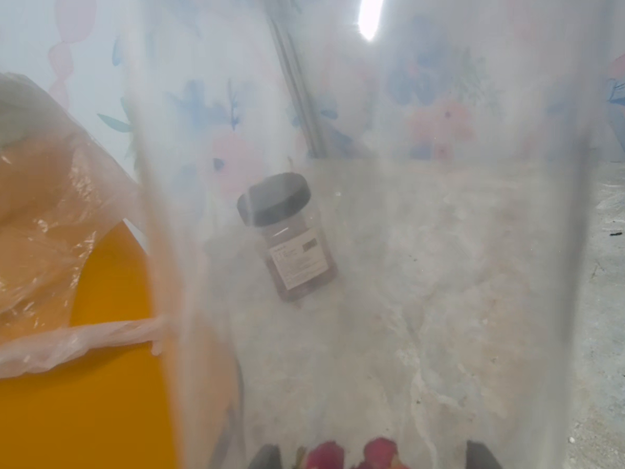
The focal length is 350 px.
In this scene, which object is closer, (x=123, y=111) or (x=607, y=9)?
(x=607, y=9)

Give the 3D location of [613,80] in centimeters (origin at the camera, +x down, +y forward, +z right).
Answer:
(-20.6, 44.6, 42.7)

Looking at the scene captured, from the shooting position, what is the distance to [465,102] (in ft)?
1.436

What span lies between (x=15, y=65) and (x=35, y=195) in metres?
0.412

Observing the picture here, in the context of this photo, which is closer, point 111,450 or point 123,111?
point 111,450

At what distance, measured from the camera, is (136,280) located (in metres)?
0.258

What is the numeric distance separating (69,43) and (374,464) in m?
0.644

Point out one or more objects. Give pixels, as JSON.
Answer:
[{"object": "tall slim clear jar", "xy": [368, 214]}, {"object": "black lid", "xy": [276, 198]}]

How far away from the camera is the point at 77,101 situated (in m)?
0.562

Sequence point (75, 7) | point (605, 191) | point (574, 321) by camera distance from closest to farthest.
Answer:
point (574, 321), point (605, 191), point (75, 7)

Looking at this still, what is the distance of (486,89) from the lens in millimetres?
427

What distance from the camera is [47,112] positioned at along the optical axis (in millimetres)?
230

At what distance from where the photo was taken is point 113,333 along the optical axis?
22.3 centimetres

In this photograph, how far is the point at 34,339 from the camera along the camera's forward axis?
7.72 inches

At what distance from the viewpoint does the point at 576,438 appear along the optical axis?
20.4cm

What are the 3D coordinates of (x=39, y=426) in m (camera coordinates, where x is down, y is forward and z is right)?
(0.097, 0.209, -0.142)

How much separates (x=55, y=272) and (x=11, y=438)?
81 mm

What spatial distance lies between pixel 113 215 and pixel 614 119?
0.627 meters
